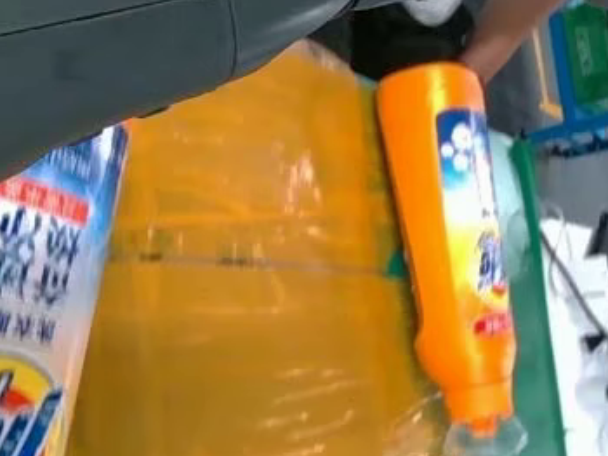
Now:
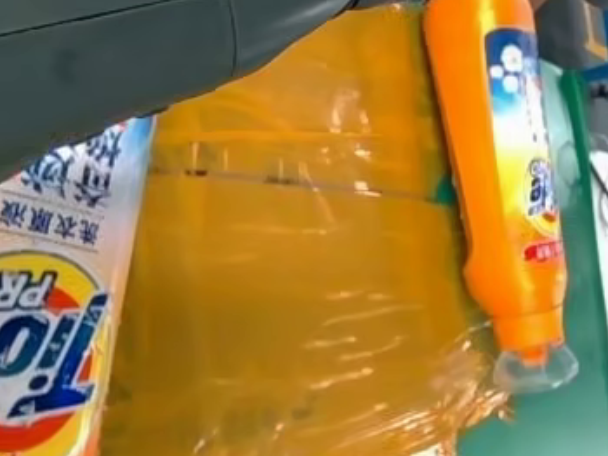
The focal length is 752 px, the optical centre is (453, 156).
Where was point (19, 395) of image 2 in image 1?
out of view
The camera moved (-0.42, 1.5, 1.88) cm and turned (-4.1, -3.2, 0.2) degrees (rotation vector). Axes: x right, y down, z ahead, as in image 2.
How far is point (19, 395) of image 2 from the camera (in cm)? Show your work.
Same point in image 1: out of view, so can't triangulate
Estimated depth ≈ 20.1 cm
